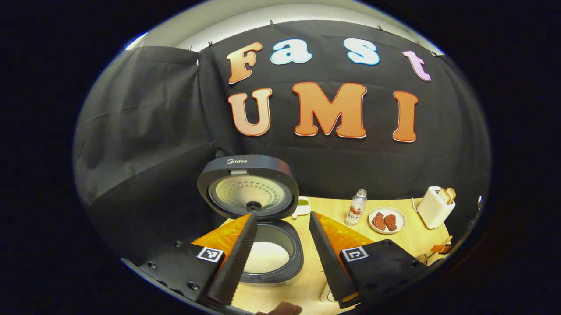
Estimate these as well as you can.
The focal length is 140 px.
what is distance of the small dish at 302,205 to the camera
A rough figure will do. It's roughly 673 millimetres from the lens.
Please determine whether pixel 285,84 is closer to the camera than pixel 273,196. True or false? false
Does the gap between the lens and pixel 273,135 exceed 440 millimetres? True or false? true
Which has the lower depth value, pixel 356,119 or pixel 281,230? Pixel 281,230 is in front.
I'd like to know the distance between the small dish at 302,205 and pixel 281,230. A rough figure will do. Roughly 339 millimetres in a straight line.
Give me the range from the camera to pixel 384,156. A rough figure will do. Roughly 556 millimetres from the viewpoint.
